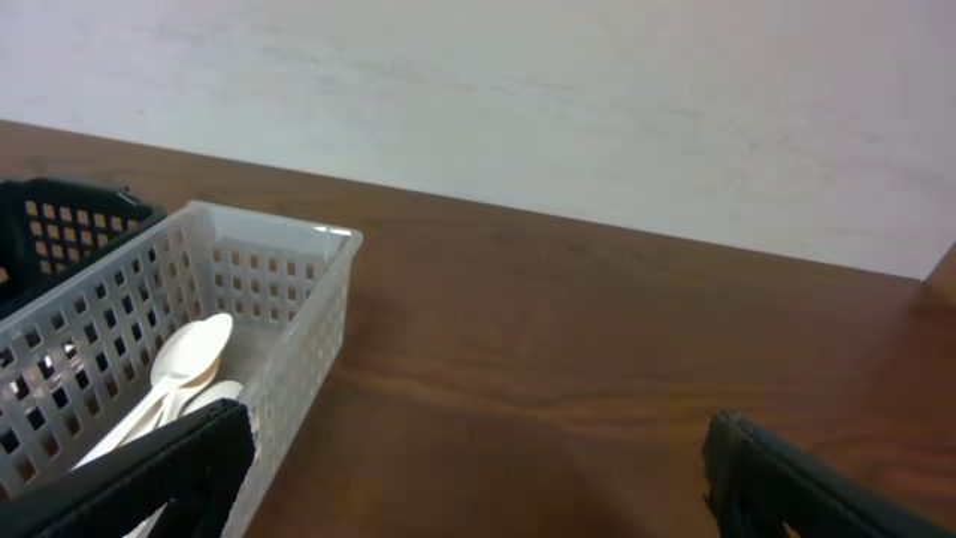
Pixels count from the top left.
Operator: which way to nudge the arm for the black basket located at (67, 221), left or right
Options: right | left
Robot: left
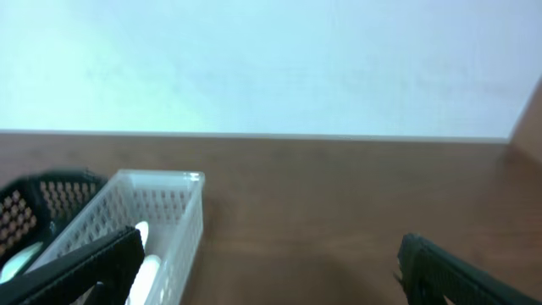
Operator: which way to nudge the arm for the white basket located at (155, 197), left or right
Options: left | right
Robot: left
